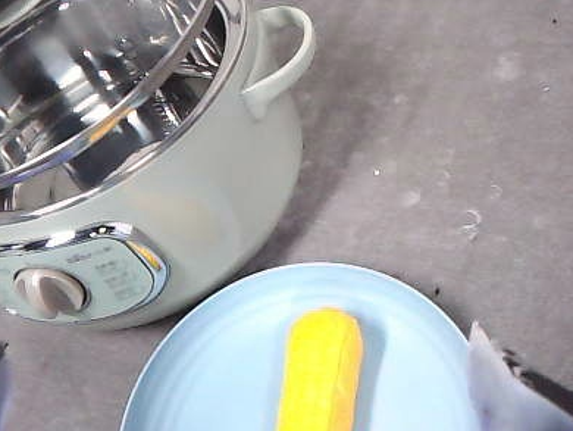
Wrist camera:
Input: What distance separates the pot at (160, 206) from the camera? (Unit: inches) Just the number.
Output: 13.9
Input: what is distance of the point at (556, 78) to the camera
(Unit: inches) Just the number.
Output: 18.4
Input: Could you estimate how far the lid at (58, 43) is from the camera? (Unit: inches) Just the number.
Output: 18.4
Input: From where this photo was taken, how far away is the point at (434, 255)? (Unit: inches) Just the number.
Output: 16.2
